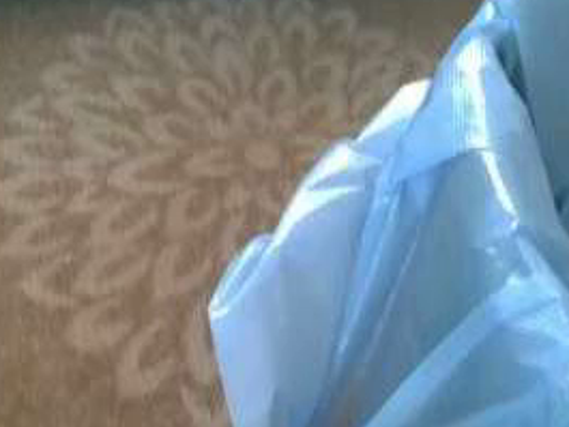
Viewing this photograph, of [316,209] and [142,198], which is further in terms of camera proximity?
[142,198]

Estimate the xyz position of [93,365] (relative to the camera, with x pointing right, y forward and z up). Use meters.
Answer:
(-0.128, 0.457, -0.076)

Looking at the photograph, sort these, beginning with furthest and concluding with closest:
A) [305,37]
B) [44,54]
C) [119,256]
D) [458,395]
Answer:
[305,37], [44,54], [119,256], [458,395]

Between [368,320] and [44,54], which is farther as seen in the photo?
[44,54]

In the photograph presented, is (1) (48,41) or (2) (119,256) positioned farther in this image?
(1) (48,41)

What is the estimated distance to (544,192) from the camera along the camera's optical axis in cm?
18.7

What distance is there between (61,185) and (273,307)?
0.41 meters

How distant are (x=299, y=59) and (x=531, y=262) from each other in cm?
55.2

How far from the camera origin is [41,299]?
48.6cm

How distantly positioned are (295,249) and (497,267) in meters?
0.05

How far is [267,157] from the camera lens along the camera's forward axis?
614 millimetres

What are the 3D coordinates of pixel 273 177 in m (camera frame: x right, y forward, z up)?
(-0.010, 0.598, 0.022)

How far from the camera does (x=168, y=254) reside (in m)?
0.53

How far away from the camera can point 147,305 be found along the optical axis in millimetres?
495

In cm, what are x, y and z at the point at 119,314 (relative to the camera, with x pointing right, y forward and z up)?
(-11.7, 48.8, -5.3)

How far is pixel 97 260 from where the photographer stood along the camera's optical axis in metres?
0.52

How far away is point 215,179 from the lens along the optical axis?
587 mm

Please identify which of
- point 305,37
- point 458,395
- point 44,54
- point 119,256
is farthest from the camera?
point 305,37

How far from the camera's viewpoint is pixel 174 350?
0.47 metres

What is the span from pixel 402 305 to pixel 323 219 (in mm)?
28

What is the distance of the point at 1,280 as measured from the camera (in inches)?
19.41

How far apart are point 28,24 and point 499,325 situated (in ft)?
2.06
